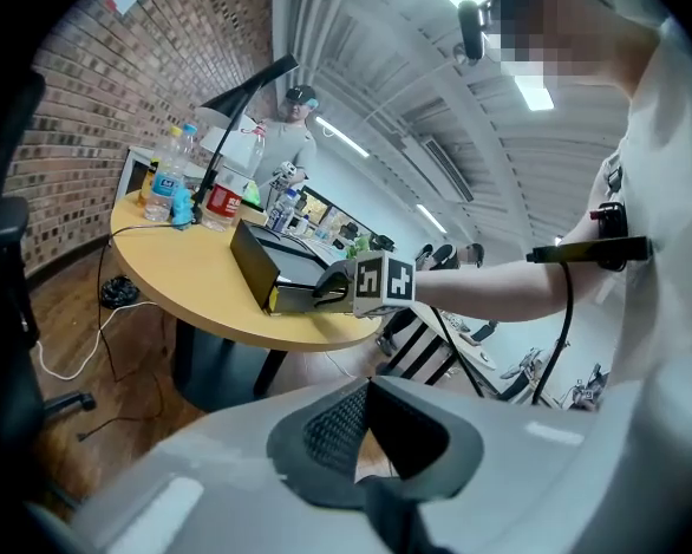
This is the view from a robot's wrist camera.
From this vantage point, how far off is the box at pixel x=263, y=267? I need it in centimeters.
30.1 cm, roughly.
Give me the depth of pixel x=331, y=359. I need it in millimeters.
1402 mm from the camera.
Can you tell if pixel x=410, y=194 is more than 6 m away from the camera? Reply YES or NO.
NO.
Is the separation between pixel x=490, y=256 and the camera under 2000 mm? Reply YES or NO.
NO.
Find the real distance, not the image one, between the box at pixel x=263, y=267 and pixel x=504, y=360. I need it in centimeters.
Approximately 417.5 cm.
